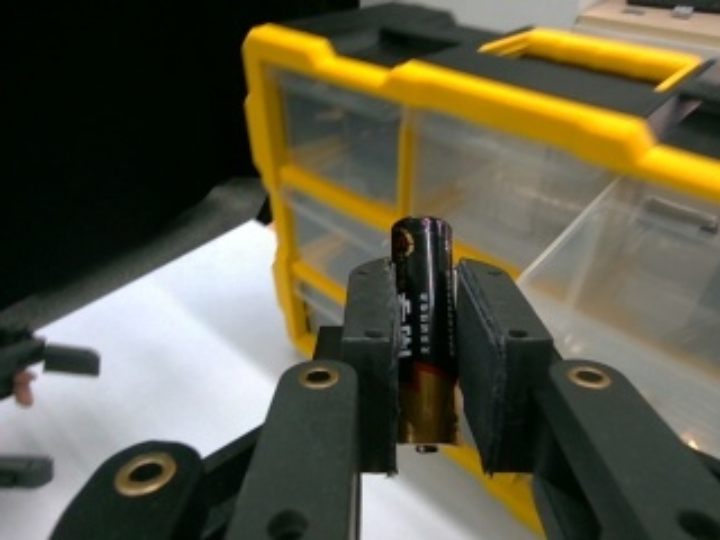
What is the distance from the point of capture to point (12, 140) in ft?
3.734

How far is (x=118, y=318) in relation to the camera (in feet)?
1.868

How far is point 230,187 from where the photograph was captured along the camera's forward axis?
70.30 inches

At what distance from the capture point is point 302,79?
1.029 feet

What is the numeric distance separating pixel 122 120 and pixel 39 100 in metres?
0.194

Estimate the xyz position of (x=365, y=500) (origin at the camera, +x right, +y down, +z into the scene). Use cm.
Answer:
(0.5, 18.6, 39.3)

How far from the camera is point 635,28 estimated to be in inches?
44.73

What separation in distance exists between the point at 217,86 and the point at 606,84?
1.433 meters

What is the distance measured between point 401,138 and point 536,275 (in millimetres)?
149

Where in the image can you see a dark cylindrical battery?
(421, 255)

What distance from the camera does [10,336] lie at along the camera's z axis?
379mm

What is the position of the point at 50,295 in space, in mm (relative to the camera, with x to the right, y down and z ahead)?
(-837, 70, 1361)

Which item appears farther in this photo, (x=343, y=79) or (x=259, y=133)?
(x=259, y=133)

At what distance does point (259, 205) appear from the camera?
169.4 centimetres

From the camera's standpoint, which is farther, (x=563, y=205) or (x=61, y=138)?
(x=61, y=138)

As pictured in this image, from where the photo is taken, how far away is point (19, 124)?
1.134m

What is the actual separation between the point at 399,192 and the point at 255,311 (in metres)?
0.315

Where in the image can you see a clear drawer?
(696, 304)

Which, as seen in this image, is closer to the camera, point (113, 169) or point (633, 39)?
point (633, 39)
